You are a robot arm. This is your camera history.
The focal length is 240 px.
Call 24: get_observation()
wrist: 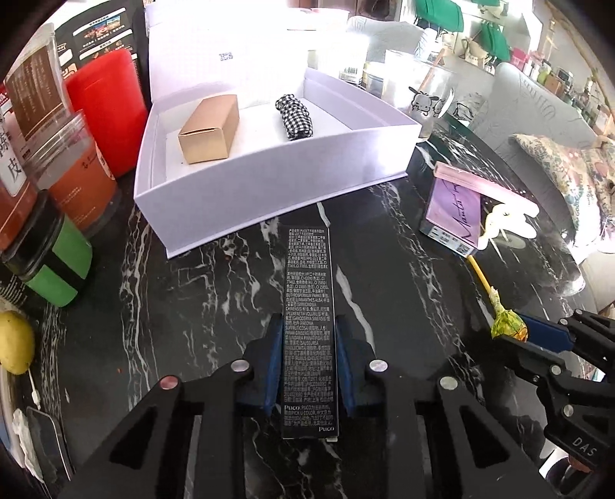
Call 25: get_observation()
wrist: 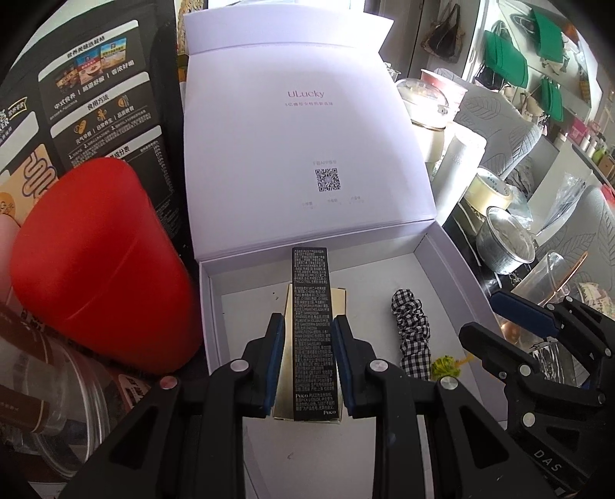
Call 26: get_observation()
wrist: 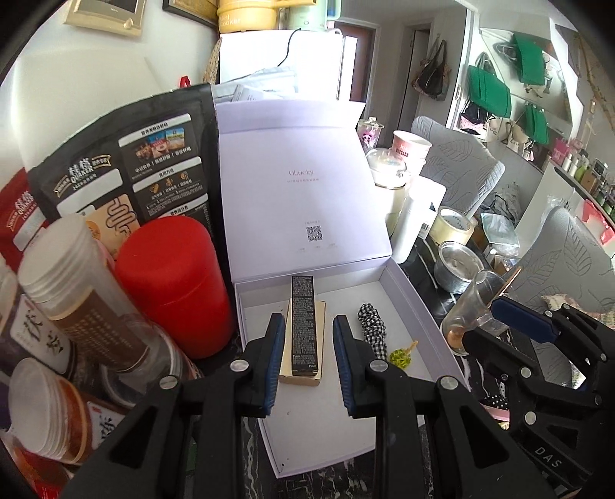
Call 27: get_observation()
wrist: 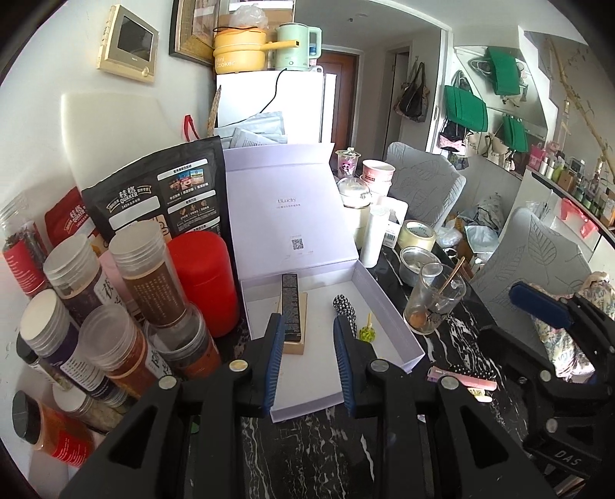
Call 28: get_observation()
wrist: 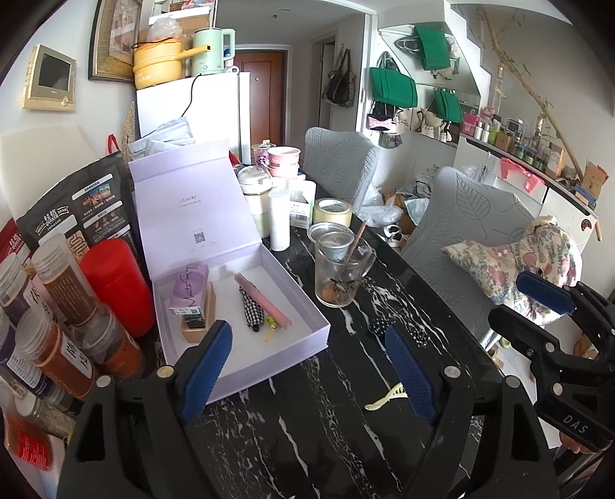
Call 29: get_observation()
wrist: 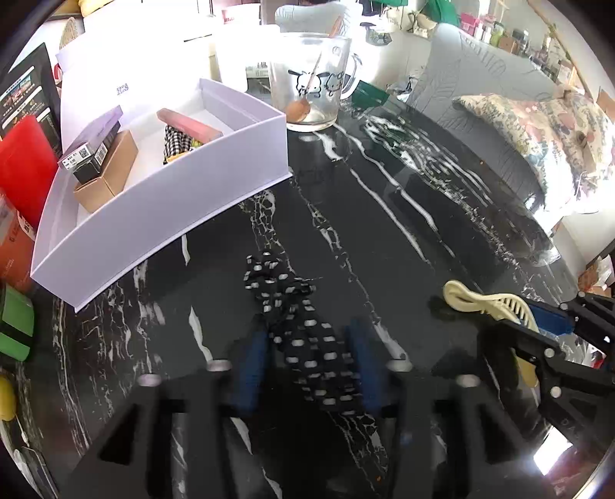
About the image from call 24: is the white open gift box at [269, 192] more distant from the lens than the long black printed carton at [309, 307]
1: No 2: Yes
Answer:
2
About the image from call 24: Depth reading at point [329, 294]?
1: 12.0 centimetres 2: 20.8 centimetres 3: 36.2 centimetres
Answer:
1
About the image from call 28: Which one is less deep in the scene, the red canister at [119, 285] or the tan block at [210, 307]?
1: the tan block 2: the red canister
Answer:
2
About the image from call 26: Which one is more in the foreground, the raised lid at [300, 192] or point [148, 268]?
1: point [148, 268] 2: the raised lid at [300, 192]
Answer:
1
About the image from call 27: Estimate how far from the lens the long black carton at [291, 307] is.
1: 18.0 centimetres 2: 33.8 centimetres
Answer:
2
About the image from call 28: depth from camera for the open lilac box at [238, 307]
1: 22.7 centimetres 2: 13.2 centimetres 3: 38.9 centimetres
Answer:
3
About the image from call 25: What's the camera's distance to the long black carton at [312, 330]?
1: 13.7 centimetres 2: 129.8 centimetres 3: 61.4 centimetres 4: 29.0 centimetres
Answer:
1
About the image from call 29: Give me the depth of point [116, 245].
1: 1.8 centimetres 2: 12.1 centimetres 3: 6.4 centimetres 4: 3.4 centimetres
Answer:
2
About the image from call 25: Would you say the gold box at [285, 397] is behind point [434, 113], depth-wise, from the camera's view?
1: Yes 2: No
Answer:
2
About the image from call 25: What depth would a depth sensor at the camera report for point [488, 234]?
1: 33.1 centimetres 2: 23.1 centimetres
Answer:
2
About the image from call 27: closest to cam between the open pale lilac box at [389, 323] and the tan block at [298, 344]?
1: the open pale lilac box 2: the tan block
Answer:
2
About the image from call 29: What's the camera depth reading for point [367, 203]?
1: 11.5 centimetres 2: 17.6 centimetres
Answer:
2
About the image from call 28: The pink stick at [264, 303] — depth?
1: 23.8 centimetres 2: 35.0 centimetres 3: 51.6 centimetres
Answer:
2
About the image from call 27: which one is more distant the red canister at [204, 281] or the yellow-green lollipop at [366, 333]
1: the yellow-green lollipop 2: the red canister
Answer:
1
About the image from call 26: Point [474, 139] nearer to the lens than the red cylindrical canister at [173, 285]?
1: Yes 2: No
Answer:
2
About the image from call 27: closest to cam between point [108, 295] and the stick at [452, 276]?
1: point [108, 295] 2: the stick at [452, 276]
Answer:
1
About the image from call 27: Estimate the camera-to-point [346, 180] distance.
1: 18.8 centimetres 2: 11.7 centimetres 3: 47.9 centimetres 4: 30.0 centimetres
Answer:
3
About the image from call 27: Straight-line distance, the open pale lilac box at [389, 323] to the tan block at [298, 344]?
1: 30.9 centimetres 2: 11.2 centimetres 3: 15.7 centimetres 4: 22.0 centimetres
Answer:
3
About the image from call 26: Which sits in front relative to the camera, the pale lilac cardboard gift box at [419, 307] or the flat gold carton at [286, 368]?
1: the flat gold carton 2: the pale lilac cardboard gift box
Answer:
1
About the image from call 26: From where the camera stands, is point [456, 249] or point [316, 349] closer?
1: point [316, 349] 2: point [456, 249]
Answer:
1
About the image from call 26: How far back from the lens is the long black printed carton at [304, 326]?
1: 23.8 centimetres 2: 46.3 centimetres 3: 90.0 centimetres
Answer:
1
